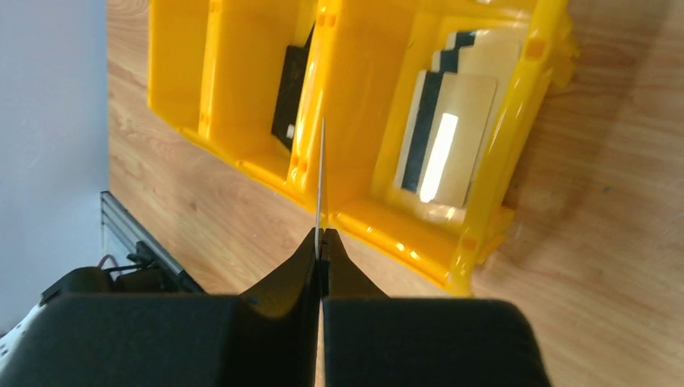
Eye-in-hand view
**Question:** Distance from camera: which is greater, point (603, 348) or the dark card at pixel (291, 97)? Return JSON.
**Answer:** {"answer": "dark card at pixel (291, 97)"}

**Question:** how much behind point (469, 205) is point (505, 72)
Use cm. Return JSON.
**Answer:** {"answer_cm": 4.6}

**Question:** What is the distance between the camera and point (89, 154) (cm)? Return JSON.
**Answer:** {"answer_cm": 70.3}

**Question:** For this image, determine the depth of point (326, 105). Use cm. Return JSON.
**Answer:** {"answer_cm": 21.2}

**Question:** Give me the range from the camera to point (125, 47). Use cm. Return JSON.
**Answer:** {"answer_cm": 57.8}

**Question:** distance from the dark card at pixel (291, 97) to point (81, 184) (cm)? Return JSON.
**Answer:** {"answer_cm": 63.6}

**Question:** i need the depth for point (81, 184)
Use cm. Return JSON.
**Answer:** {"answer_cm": 71.5}

